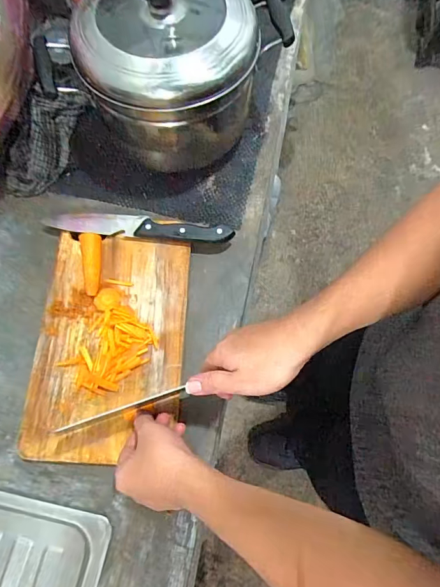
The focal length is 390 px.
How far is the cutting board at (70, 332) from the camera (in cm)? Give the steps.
Opposite edges: (124, 238), (92, 465)
True size ≈ 28.9 cm
Apparent size = sqrt((124 - 92)^2 + (465 - 238)^2) = 229 px
Depth = focal length * true size / apparent size = 390 * 28.9 / 229 = 49.2 cm
